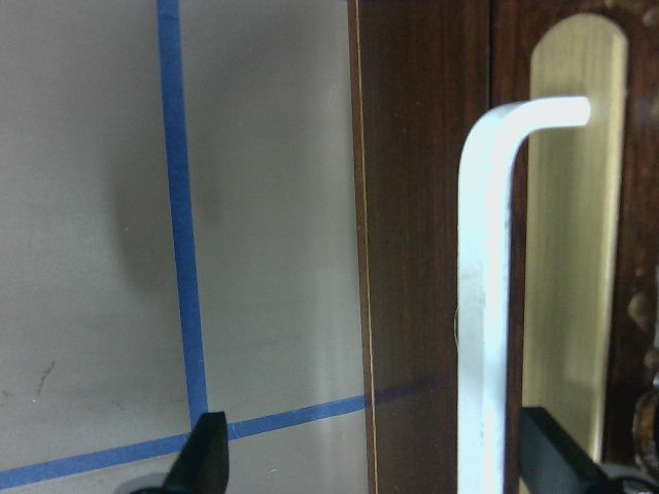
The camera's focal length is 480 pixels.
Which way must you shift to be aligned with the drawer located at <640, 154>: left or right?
right
